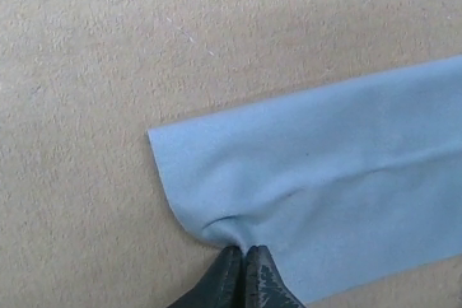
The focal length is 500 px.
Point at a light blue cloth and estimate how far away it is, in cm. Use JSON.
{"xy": [365, 178], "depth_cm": 16.2}
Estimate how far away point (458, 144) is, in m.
0.171
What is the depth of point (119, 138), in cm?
13.8
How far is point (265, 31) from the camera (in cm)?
14.6
